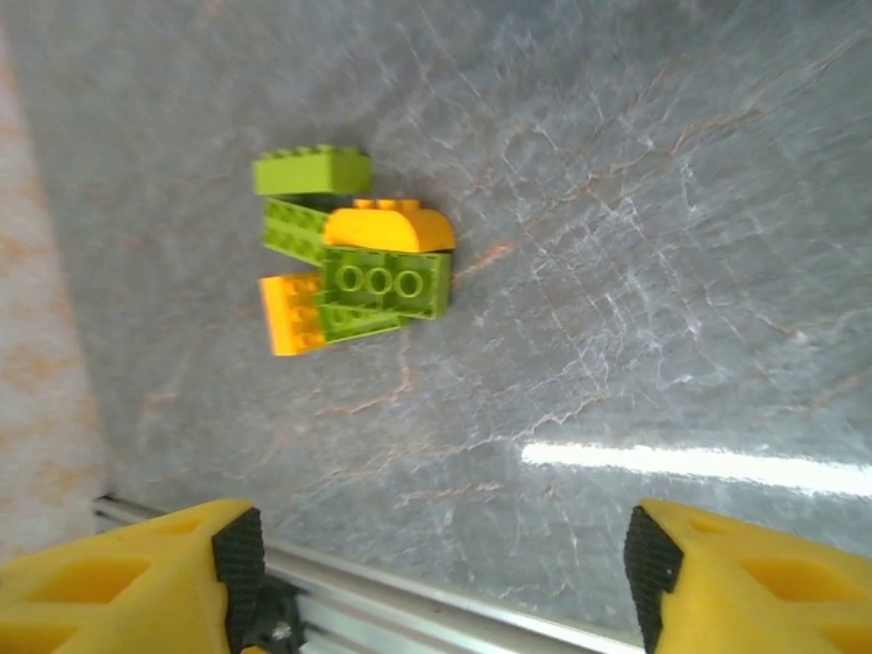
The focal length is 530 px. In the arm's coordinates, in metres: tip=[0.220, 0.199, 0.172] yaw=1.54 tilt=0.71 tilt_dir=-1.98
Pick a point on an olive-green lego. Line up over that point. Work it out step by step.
Olive-green lego: pixel (292, 225)
Going straight down, the gripper lands at: (686, 345)
Error right in the image ≈ -0.216 m
Error up in the image ≈ 0.044 m
Image right, in the arm's axes = (cos(yaw), sin(yaw)) = (cos(1.54), sin(1.54)) = (0.031, 1.000)
Image up, in the arm's axes = (-sin(yaw), cos(yaw)) = (-1.000, 0.031)
Move = error right × image right + error up × image up = -0.216 × (0.031, 1.000) + 0.044 × (-1.000, 0.031) = (-0.051, -0.215) m
Target = tip + move = (0.220, 0.199) + (-0.051, -0.215) = (0.169, -0.016) m
Length of the move = √((-0.051)² + (-0.215)²) = 0.221 m
Lined up before the move (within 0.02 m)? 0.221 ≥ 0.02, so no
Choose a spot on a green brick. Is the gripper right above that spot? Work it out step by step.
Green brick: pixel (406, 285)
Going straight down, the gripper lands at: (686, 345)
Error right in the image ≈ -0.127 m
Error up in the image ≈ 0.016 m
Image right, in the arm's axes = (cos(yaw), sin(yaw)) = (cos(1.54), sin(1.54)) = (0.031, 1.000)
Image up, in the arm's axes = (-sin(yaw), cos(yaw)) = (-1.000, 0.031)
Move = error right × image right + error up × image up = -0.127 × (0.031, 1.000) + 0.016 × (-1.000, 0.031) = (-0.020, -0.127) m
Target = tip + move = (0.220, 0.199) + (-0.020, -0.127) = (0.200, 0.072) m
Length of the move = √((-0.020)² + (-0.127)²) = 0.129 m
Lined up (within 0.02 m)? 0.129 ≥ 0.02, so no
